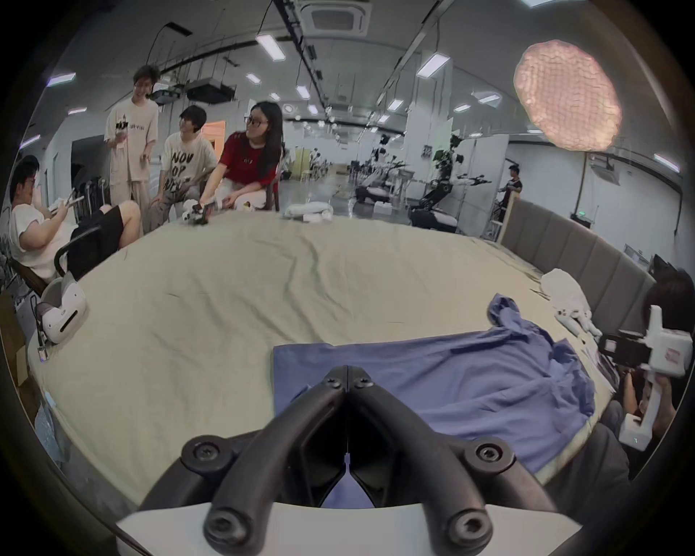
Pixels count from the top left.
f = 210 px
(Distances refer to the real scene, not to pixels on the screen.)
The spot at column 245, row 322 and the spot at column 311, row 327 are 11.7 centimetres apart.
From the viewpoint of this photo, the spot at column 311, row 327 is 34.4 centimetres away.
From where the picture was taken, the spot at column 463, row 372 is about 28.9 centimetres away.
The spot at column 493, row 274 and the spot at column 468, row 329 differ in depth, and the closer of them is the spot at column 468, row 329.
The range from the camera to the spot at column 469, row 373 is 28.9 centimetres.
